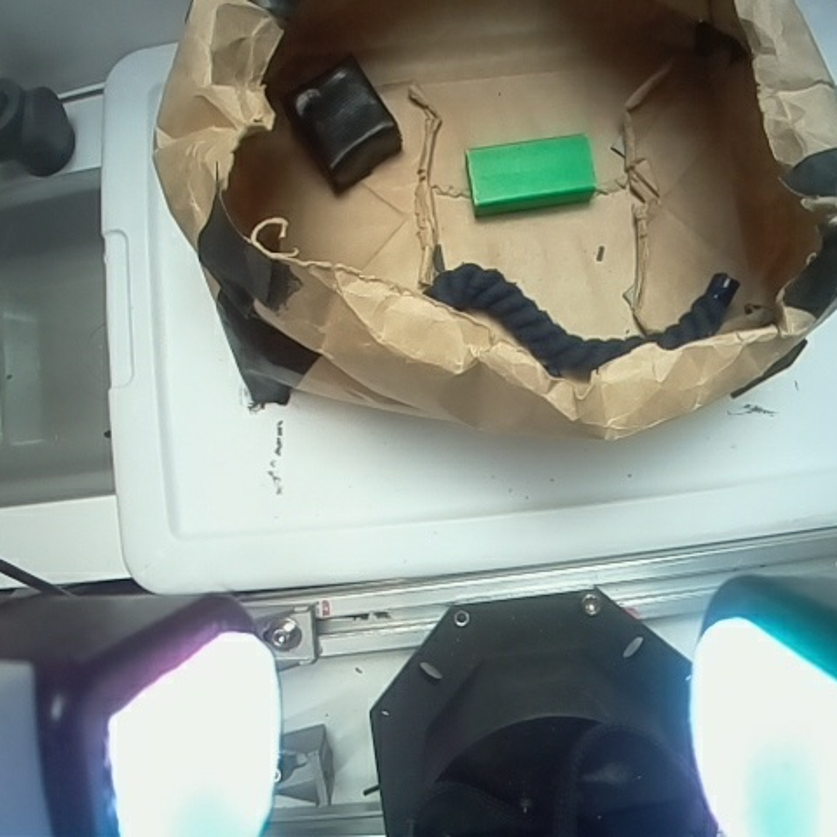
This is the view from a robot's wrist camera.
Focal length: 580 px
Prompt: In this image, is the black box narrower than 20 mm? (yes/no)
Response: no

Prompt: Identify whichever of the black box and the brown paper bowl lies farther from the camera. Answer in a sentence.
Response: Between the black box and the brown paper bowl, the one lying at greater depth is the black box.

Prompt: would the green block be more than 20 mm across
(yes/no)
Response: yes

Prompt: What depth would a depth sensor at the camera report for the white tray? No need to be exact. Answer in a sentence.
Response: The distance between the lens and the white tray is 285 mm.

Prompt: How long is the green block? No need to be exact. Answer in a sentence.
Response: The longest side of the green block is approximately 61 mm.

